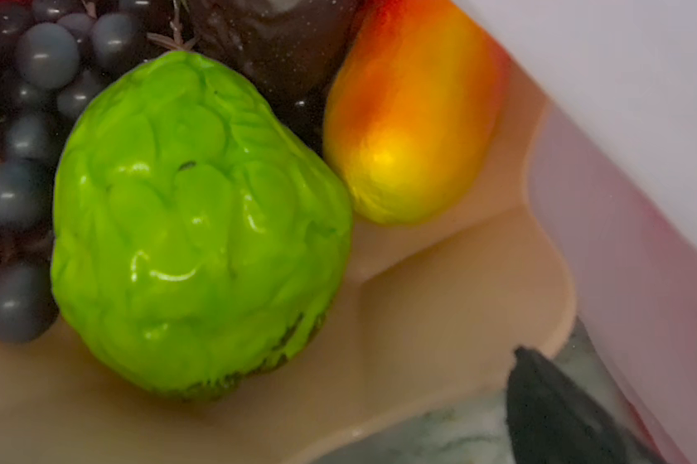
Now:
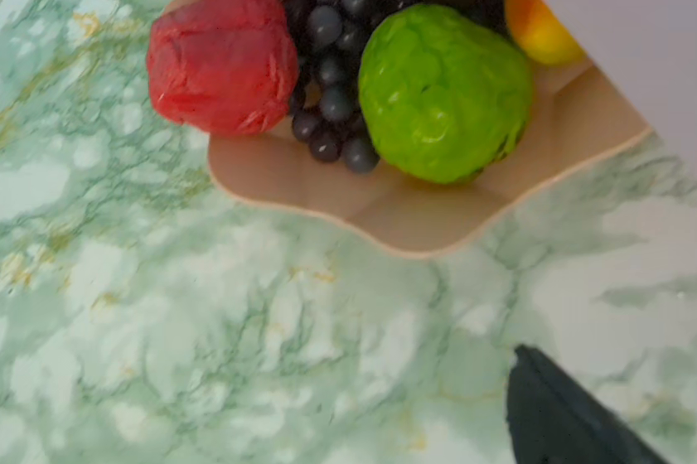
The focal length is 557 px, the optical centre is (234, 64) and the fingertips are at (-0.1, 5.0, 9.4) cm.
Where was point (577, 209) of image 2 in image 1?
out of view
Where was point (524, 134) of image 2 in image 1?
[321, 329]
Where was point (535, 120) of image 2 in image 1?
[337, 315]
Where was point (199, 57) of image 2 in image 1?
out of view
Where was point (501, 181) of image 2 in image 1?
[263, 419]
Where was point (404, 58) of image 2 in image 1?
[163, 104]
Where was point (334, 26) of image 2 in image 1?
[64, 60]
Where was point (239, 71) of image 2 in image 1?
out of view
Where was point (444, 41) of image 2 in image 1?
[239, 104]
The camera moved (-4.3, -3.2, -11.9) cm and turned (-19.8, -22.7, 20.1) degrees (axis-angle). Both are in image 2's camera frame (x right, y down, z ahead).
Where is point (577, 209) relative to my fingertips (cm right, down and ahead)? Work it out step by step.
Match in image 1: out of view, so can't triangulate
Estimated depth ≈ 25.8 cm
Right of the camera ≈ 15.8 cm
Down from the camera ≈ 6.3 cm
From the fingertips = (right, down, depth) - fingertips = (15.8, 6.3, 25.8) - (-0.1, 5.0, 9.4) = (15.9, 1.3, 16.4) cm
Would the fingertips close on that exact spot? no
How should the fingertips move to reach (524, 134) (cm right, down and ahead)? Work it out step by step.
Match in image 1: (321, 329)
Lens distortion: small
Corrected for the turn = (321, 329) rotated by (19.8, 22.7, -20.1) degrees = (618, 57)
Parallax in x = 618 - 524 = 94 px
Pixels from centre = 618 - 234 = 384 px
Depth = (focal length * move right - pixels from centre * move ahead) / parallax = (557 * (-4.3) - 384 * (-11.9)) / 94 = (-2395.1 - (-4569.6)) / 94 = 2174.5 / 94 = 23.1 cm
Right of the camera ≈ 12.0 cm
Down from the camera ≈ 2.7 cm
From the fingertips = (right, down, depth) - fingertips = (12.0, 2.7, 23.1) - (-0.1, 5.0, 9.4) = (12.1, -2.3, 13.7) cm
Would the fingertips close on that exact spot? no
